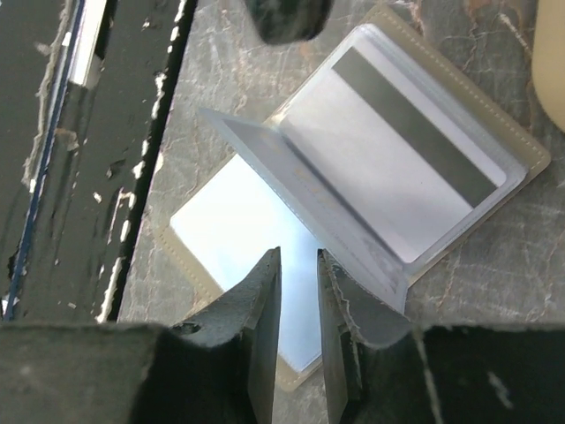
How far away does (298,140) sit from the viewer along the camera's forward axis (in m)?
0.171

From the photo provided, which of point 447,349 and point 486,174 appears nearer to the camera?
point 447,349

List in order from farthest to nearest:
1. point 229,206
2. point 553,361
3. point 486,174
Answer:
point 229,206
point 486,174
point 553,361

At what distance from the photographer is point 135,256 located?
0.684ft

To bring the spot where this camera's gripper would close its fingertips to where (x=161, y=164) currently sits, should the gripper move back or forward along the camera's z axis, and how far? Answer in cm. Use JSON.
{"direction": "forward", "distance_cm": 5.6}

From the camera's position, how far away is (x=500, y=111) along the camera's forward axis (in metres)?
0.157

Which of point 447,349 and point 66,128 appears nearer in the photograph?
point 447,349

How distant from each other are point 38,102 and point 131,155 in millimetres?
65

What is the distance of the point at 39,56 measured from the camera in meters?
0.221

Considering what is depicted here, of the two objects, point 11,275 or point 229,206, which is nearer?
point 229,206

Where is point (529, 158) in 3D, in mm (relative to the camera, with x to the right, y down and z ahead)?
(103, -22, 153)

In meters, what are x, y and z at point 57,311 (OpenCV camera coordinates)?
(-0.126, 0.056, 0.219)

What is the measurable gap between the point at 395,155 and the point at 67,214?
0.180m

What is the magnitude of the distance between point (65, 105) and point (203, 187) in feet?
0.335

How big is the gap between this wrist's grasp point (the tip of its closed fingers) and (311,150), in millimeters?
49

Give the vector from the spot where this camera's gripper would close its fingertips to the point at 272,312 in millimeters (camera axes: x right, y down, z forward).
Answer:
(-9, 10, -45)

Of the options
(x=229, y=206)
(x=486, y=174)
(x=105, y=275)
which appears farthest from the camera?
(x=105, y=275)

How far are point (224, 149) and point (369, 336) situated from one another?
0.146 meters

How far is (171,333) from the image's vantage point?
0.038 metres

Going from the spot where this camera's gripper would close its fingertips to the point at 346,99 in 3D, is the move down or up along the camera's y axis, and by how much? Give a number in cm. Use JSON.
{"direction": "up", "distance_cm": 6.6}

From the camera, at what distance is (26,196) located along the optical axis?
0.221 meters

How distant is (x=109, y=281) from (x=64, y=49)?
132 mm

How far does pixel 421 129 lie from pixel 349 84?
0.036 metres

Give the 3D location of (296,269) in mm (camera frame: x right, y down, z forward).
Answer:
(7, 26, 174)

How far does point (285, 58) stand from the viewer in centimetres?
18.9

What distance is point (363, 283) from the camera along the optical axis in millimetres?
117

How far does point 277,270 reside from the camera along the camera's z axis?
122mm
